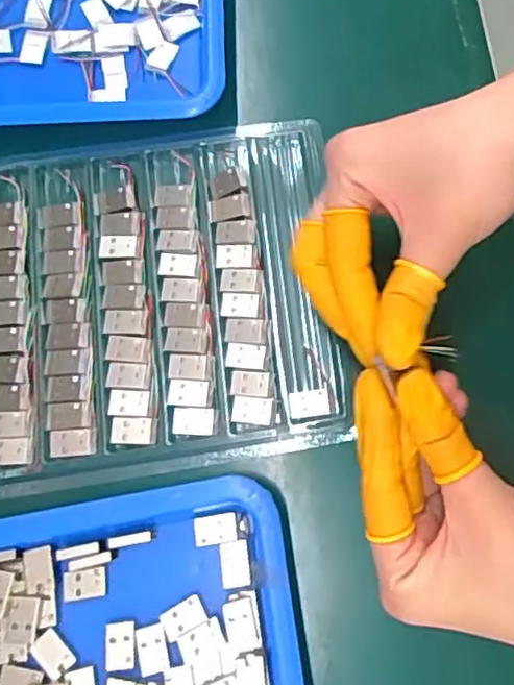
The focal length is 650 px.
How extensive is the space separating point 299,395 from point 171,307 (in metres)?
0.076

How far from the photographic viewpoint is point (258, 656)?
29.2 cm

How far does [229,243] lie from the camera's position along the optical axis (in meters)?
0.324

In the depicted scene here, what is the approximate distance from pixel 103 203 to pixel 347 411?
0.529 ft

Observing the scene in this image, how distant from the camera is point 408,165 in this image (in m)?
0.226

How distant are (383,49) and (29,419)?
0.266 m

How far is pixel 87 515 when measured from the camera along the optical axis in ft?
0.977

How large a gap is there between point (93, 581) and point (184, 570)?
0.126ft

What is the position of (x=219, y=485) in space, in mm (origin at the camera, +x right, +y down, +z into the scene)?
(-13, 57, 292)

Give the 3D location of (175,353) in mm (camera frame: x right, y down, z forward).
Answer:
(-36, 2, 319)

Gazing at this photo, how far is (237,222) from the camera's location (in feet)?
1.063

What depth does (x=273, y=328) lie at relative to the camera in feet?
1.036

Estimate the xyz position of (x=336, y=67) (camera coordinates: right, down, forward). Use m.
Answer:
(0.046, -0.158, 0.347)

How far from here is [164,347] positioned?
0.321 m

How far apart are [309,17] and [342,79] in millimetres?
44

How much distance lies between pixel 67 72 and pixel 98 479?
0.210m

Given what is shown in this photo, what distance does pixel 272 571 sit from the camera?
290mm

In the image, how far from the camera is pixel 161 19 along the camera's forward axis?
34.7 centimetres
